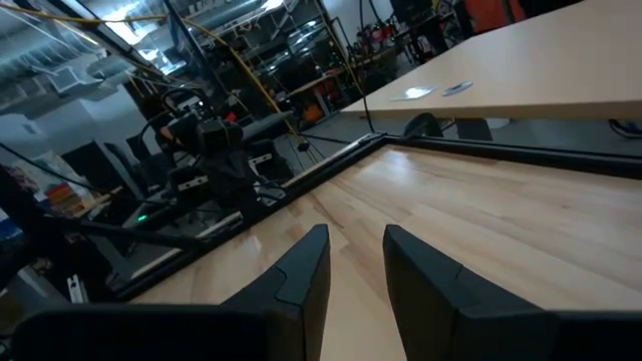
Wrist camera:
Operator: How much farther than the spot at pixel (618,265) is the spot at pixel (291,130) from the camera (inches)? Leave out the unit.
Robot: 43.6
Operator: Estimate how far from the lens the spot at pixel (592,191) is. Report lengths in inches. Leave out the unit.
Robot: 13.2
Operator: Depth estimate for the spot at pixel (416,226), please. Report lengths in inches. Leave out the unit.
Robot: 17.2
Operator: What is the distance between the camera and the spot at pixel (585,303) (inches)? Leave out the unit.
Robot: 9.4
